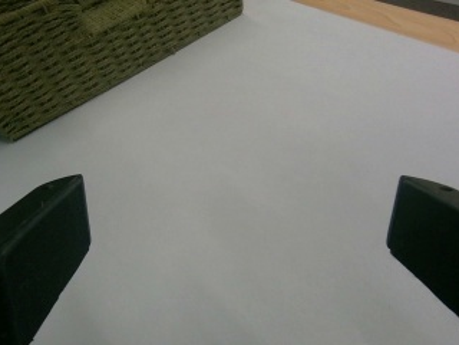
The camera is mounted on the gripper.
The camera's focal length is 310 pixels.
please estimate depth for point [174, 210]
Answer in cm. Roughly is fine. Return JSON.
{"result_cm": 28}
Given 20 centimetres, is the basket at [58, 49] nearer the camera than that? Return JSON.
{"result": false}
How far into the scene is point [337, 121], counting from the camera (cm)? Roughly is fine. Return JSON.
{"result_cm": 32}
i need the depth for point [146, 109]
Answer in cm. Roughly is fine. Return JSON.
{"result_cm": 37}
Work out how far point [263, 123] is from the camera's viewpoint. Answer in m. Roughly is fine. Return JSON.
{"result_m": 0.33}
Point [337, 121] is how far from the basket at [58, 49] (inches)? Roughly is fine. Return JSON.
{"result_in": 12}
